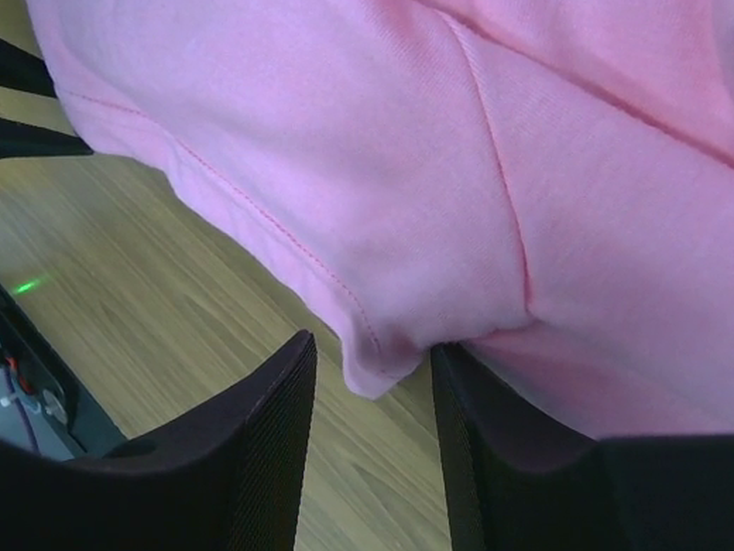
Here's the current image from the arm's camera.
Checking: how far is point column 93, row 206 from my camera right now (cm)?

Around 25.1 cm.

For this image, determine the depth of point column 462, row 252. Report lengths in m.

Somewhere near 0.114 m.

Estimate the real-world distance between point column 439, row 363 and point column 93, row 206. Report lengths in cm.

My estimate is 19.1 cm.

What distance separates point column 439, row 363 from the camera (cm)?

12.8 cm or so.

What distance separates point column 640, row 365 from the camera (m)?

About 0.106 m.

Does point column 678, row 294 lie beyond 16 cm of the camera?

no

